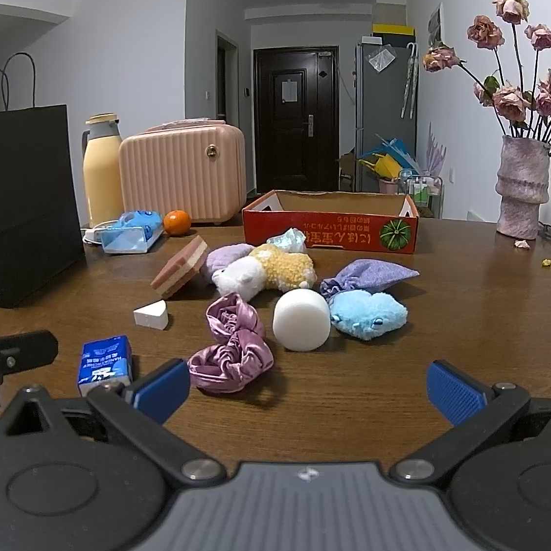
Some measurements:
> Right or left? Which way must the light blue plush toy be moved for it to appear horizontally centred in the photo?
Left.
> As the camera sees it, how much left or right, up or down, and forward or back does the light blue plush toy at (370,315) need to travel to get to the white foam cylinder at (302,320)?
2.9 inches to the left, 0.1 inches down, 0.9 inches back.
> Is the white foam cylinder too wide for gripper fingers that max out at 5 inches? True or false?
False.
